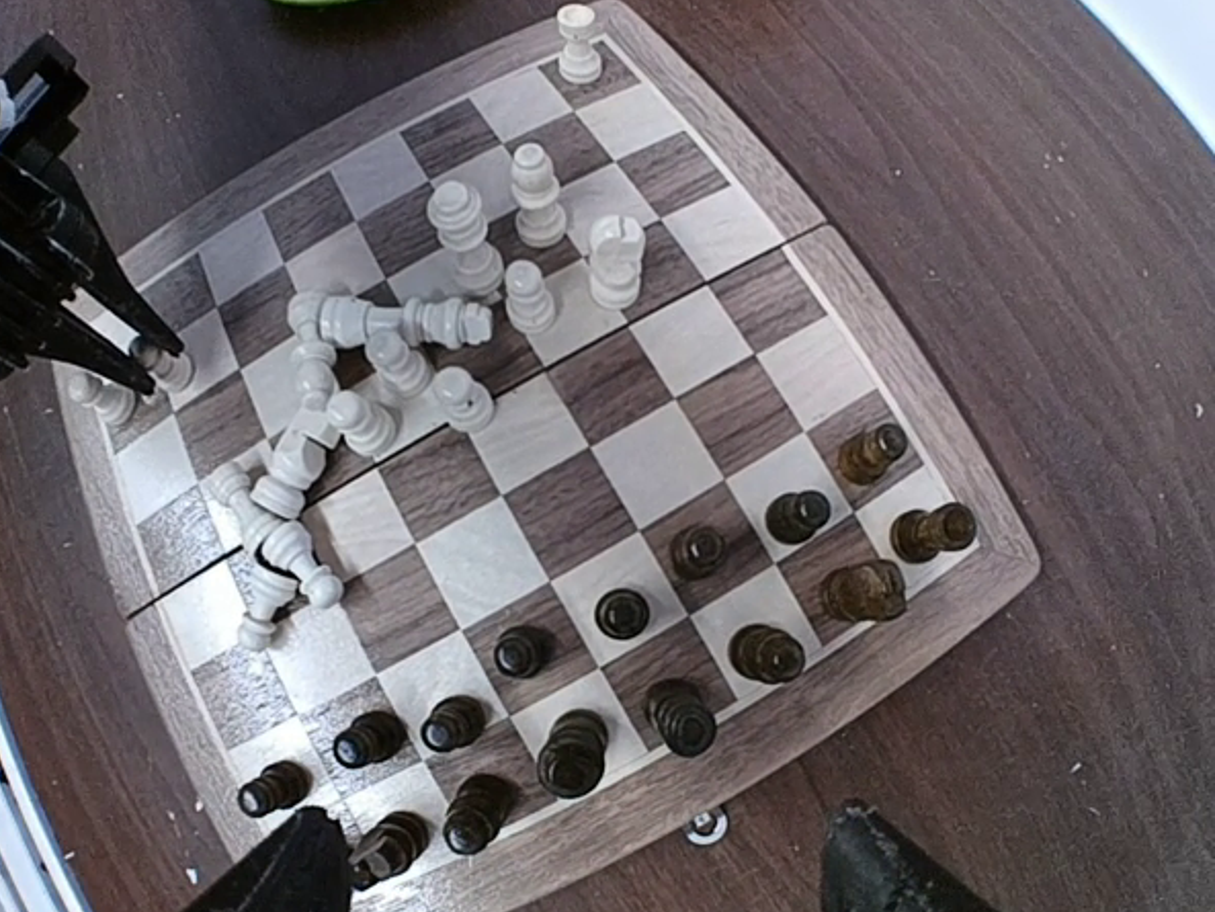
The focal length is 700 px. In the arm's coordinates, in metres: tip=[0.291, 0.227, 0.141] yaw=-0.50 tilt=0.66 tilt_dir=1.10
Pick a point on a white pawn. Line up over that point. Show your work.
White pawn: at (529, 304)
Going straight down, the gripper lands at: (587, 772)
Gap right in the image ≈ -0.016 m
Gap up in the image ≈ 0.131 m
Image right, in the arm's axes = (cos(yaw), sin(yaw)) = (cos(-0.50), sin(-0.50)) = (0.878, -0.479)
Image up, in the arm's axes = (-sin(yaw), cos(yaw)) = (0.479, 0.878)
Move = gap right × image right + gap up × image up = -0.016 × (0.878, -0.479) + 0.131 × (0.479, 0.878) = (0.049, 0.123) m
Goal = tip + move = (0.291, 0.227) + (0.049, 0.123) = (0.340, 0.350) m
Distance to move = √(0.049² + 0.123²) = 0.132 m
Lined up already (within 0.02 m)? 0.132 ≥ 0.02, so no
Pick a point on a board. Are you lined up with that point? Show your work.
Board: at (662, 417)
Going straight down, the gripper lands at: (587, 772)
Gap right in the image ≈ 0.024 m
Gap up in the image ≈ 0.098 m
Image right, in the arm's axes = (cos(yaw), sin(yaw)) = (cos(-0.50), sin(-0.50)) = (0.878, -0.479)
Image up, in the arm's axes = (-sin(yaw), cos(yaw)) = (0.479, 0.878)
Move = gap right × image right + gap up × image up = 0.024 × (0.878, -0.479) + 0.098 × (0.479, 0.878) = (0.068, 0.075) m
Goal = tip + move = (0.291, 0.227) + (0.068, 0.075) = (0.359, 0.302) m
Distance to move = √(0.068² + 0.075²) = 0.101 m
Lined up (within 0.02 m)? 0.101 ≥ 0.02, so no
